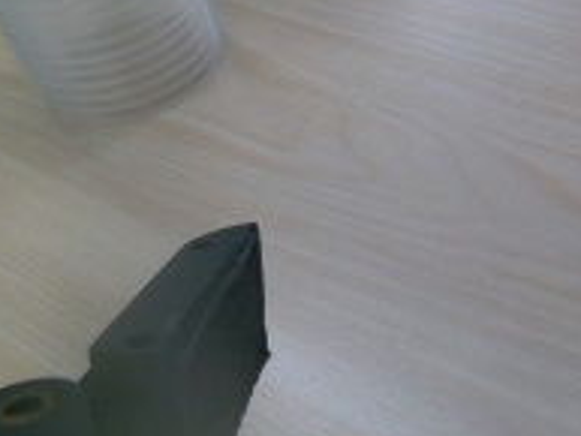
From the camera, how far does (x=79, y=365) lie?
0.18 m

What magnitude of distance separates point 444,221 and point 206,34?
116mm

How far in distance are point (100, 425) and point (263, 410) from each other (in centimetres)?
8.8

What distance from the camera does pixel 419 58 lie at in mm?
228

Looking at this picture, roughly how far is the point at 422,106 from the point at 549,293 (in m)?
0.08

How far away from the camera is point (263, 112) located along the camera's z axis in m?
0.23

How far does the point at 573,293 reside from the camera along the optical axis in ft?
0.51

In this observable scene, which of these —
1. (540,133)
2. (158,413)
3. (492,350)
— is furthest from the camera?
(540,133)

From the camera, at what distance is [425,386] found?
15.0 centimetres

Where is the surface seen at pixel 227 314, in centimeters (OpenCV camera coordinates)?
(-0.8, 1.2, 8.7)

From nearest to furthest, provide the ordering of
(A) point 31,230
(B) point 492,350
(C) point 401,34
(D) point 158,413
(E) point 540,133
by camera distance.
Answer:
(D) point 158,413
(B) point 492,350
(E) point 540,133
(A) point 31,230
(C) point 401,34

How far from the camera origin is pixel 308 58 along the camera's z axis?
0.24m

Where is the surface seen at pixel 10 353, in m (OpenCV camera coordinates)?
(-0.072, 0.036, 0.187)

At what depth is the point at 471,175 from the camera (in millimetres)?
188

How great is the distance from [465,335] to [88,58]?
148mm

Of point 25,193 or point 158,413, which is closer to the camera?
point 158,413

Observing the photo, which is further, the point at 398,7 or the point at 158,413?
the point at 398,7

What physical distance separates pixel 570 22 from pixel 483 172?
8.0 cm

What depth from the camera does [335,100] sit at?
0.22 m

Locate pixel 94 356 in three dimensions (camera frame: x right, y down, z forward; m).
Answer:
(-0.020, 0.014, 0.073)

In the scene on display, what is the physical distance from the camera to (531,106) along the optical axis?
0.656 ft

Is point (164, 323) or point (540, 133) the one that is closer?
point (164, 323)

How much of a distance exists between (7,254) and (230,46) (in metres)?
0.11
